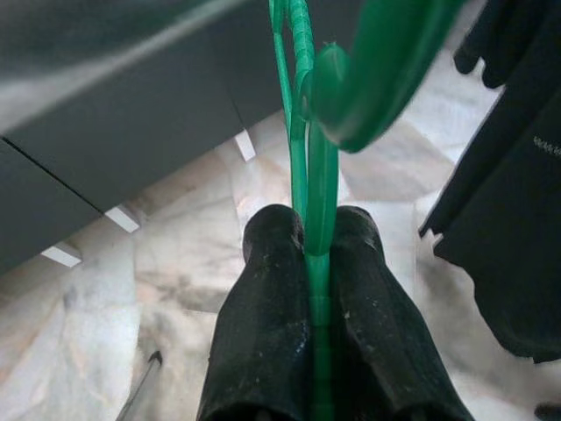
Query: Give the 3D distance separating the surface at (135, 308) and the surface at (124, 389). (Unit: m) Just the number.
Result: 0.186
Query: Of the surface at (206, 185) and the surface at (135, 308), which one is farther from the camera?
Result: surface at (206, 185)
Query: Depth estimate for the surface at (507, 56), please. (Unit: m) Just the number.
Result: 0.413
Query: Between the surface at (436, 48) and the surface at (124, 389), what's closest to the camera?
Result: surface at (436, 48)
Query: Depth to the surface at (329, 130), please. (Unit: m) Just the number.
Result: 0.079
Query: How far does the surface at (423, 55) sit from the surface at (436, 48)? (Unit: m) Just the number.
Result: 0.003
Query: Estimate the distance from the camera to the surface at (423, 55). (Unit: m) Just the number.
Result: 0.063
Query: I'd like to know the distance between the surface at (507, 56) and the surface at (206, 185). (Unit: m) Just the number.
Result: 0.804
